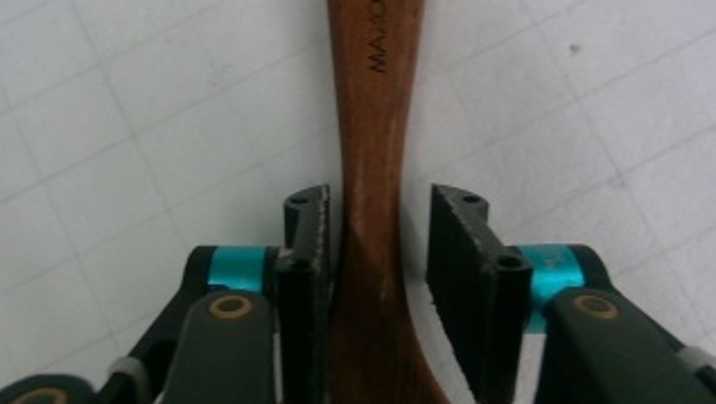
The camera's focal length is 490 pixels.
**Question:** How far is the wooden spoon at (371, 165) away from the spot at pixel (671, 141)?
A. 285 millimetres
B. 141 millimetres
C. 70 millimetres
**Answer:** C.

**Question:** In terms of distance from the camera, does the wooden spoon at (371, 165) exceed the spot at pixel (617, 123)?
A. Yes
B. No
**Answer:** B.

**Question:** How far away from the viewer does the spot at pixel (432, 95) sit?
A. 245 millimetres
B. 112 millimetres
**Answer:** B.

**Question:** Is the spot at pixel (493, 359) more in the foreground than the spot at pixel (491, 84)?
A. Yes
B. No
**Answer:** A.

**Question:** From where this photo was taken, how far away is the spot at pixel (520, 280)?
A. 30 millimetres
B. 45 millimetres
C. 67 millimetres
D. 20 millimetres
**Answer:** C.

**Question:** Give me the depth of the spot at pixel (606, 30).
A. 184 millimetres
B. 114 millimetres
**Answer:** B.

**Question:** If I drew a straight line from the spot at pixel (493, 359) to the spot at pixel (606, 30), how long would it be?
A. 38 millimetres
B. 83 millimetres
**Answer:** B.

